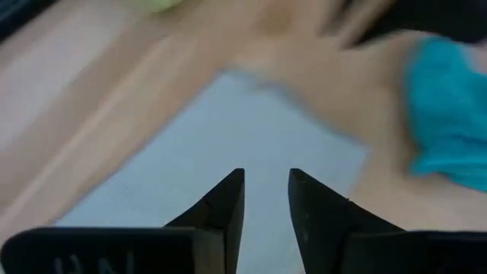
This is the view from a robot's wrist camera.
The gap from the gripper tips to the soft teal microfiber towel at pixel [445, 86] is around 13 inches.
